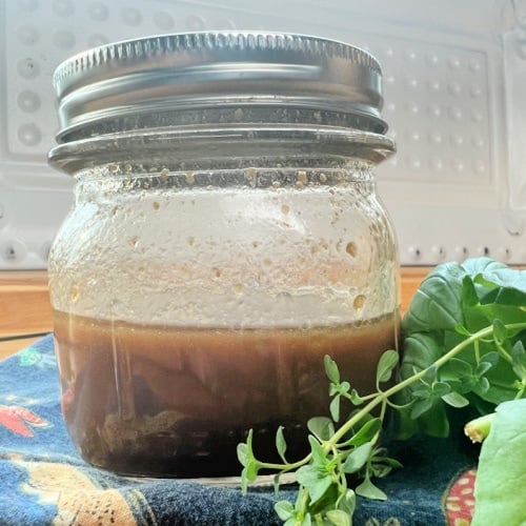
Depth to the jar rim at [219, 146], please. 10.8 in
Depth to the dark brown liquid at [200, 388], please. 10.6 in
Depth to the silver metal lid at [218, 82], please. 10.7 in
